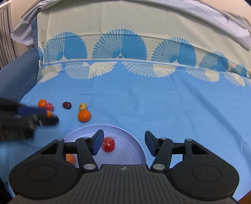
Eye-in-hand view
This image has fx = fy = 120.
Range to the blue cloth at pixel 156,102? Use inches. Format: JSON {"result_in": 14.2}
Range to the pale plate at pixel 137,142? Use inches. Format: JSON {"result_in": 9.2}
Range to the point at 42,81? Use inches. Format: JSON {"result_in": 19.5}
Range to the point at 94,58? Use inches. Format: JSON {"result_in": 21.8}
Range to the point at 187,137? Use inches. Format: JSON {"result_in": 10.3}
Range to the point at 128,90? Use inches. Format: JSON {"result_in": 16.0}
